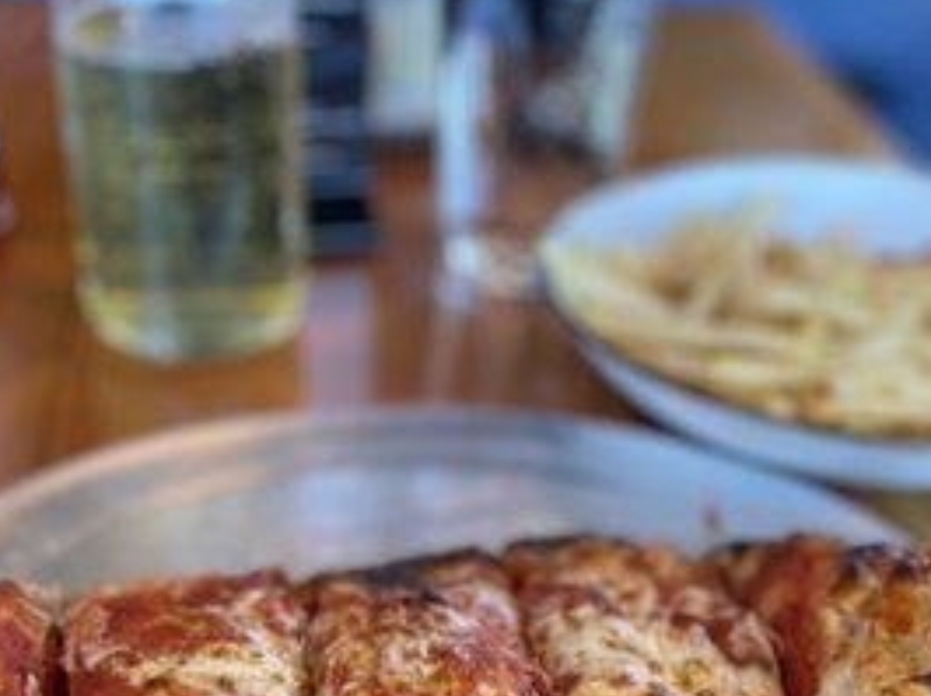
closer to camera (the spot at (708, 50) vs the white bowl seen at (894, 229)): white bowl seen at (894, 229)
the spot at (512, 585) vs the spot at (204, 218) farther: spot at (204, 218)
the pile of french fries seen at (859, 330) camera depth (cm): 66.3
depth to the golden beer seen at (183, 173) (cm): 66.1
